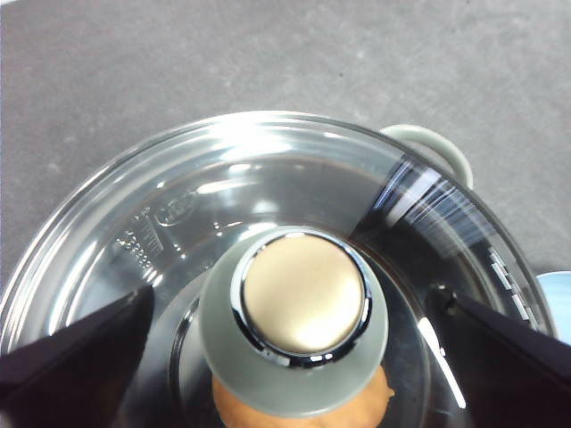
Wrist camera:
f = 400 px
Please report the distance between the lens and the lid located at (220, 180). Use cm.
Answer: ~23.2 cm
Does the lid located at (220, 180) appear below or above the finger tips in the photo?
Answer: above
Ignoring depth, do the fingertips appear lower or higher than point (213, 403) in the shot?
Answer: higher
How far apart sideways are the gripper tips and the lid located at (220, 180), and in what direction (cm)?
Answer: 4.1 cm left
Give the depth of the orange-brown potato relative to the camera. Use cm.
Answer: ~20.7 cm
